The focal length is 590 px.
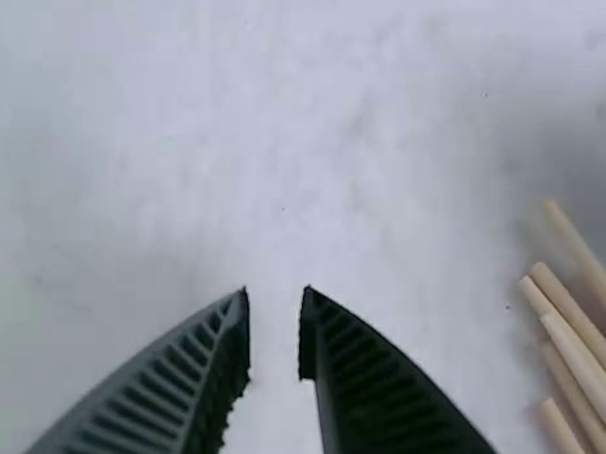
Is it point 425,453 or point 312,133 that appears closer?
point 425,453

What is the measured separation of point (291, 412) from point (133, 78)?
11.4cm

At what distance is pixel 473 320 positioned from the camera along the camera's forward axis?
17.0cm

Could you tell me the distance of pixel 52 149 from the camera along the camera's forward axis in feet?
0.608

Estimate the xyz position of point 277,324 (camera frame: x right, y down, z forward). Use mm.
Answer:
(-7, 28, 172)

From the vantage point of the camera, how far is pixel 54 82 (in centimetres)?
18.9

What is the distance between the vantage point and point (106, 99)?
0.615ft

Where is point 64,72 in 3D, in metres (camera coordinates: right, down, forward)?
(-0.079, -0.051, 0.190)

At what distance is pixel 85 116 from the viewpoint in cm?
18.7

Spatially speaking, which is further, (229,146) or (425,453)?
(229,146)

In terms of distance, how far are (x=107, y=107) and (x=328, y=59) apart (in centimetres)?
7.3

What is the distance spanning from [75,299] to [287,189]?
0.236 feet

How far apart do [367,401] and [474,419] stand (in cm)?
7.9

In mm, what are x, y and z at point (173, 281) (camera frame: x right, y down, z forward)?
(-39, 16, 176)

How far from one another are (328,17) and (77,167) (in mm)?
93

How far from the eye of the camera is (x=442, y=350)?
16.9 cm

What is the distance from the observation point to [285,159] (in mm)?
181

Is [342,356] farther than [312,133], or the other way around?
[312,133]

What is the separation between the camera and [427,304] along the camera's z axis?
0.563 ft

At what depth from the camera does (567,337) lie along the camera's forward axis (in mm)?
164

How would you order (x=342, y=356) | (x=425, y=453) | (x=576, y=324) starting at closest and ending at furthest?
1. (x=425, y=453)
2. (x=342, y=356)
3. (x=576, y=324)

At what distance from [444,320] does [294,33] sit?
0.325 ft

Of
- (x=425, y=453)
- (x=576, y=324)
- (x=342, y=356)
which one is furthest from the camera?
(x=576, y=324)
